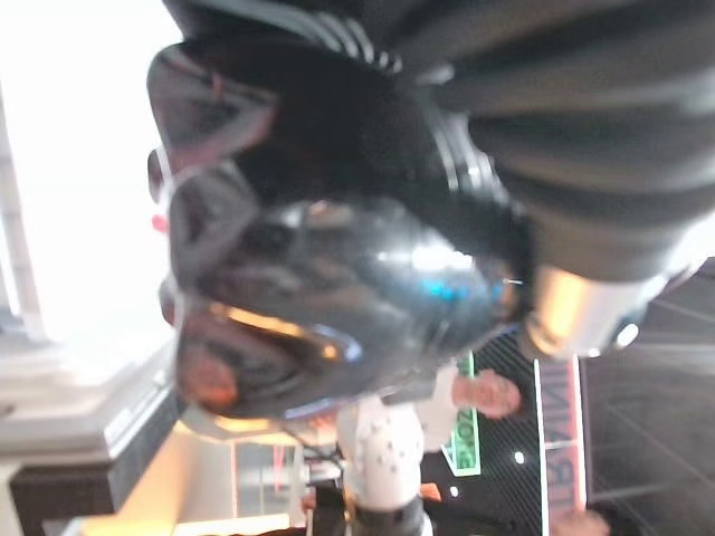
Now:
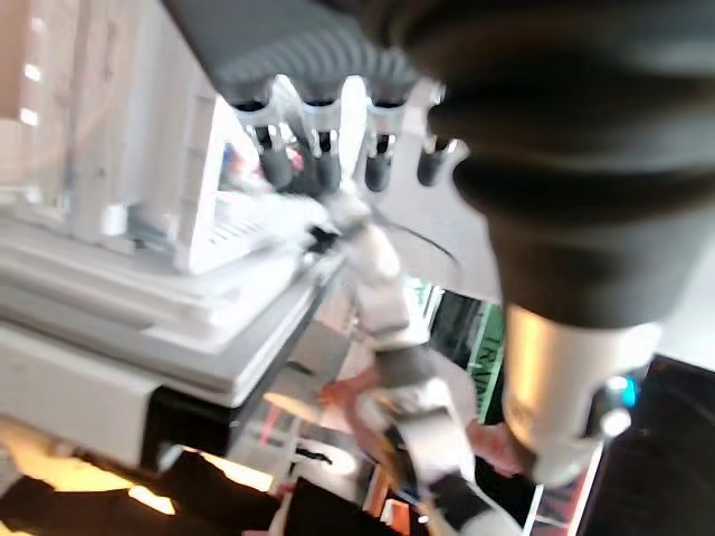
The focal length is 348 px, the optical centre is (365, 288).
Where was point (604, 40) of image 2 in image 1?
on the gripper
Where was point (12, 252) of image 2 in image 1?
out of view
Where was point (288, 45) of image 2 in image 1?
moved
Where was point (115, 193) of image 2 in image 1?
out of view
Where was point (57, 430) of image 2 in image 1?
out of view
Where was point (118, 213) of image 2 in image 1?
out of view
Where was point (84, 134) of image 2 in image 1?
out of view
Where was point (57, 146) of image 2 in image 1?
out of view
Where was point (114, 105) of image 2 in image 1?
out of view
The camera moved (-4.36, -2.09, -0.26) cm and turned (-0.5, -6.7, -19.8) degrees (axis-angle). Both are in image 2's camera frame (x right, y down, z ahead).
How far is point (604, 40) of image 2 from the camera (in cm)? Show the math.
Same point in image 1: it moves with the camera, so can't triangulate
Depth: about 4.2 cm
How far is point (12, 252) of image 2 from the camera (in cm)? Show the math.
Same point in image 1: out of view, so can't triangulate
Depth: about 19.1 cm
